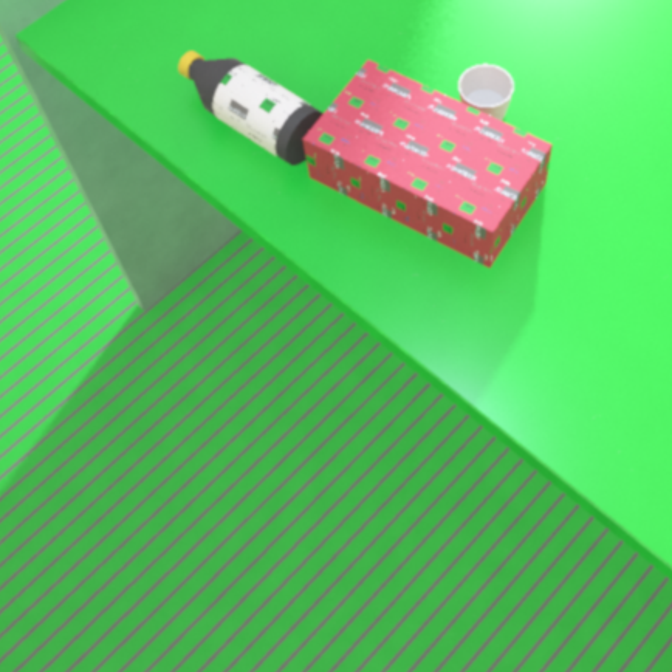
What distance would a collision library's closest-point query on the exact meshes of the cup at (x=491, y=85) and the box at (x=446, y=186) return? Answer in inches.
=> 0.9
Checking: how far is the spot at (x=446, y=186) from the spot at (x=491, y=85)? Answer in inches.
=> 7.8
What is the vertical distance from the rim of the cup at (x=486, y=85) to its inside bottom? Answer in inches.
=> 1.4
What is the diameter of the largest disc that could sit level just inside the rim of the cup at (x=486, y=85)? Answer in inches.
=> 2.3
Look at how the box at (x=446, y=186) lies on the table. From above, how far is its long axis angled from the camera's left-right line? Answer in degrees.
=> 33
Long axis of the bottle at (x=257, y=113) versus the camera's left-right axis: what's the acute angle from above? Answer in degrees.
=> 40
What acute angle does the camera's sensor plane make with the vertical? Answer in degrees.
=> 62
